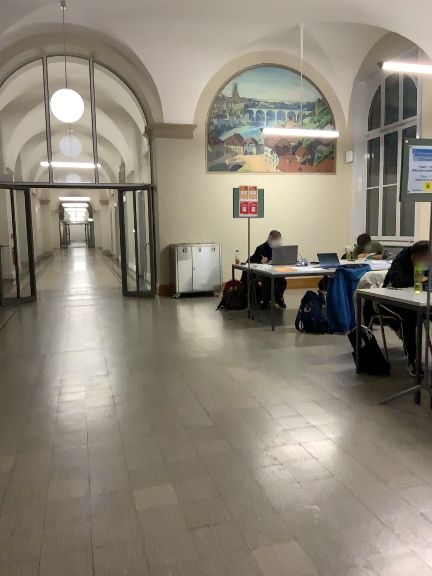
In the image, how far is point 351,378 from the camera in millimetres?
3936

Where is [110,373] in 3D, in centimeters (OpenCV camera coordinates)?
(-91, 80, 419)

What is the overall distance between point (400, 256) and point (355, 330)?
29.8 inches

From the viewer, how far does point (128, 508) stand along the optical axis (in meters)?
2.18

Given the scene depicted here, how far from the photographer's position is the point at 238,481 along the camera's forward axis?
2385 millimetres

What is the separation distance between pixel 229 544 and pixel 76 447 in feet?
4.03

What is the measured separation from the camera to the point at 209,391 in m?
3.70

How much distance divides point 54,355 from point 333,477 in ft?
10.7

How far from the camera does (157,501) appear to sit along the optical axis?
2227 millimetres

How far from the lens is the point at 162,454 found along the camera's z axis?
8.79 feet

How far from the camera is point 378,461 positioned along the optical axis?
257cm

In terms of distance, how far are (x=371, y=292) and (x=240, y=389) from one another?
1300 mm

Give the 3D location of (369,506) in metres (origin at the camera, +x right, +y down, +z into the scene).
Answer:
(0.69, 1.01, 2.16)

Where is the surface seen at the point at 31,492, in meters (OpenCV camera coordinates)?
(-0.89, 1.03, 2.33)

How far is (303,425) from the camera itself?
9.99 feet

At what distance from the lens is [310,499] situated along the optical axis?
2.22m

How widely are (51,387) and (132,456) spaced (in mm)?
1512
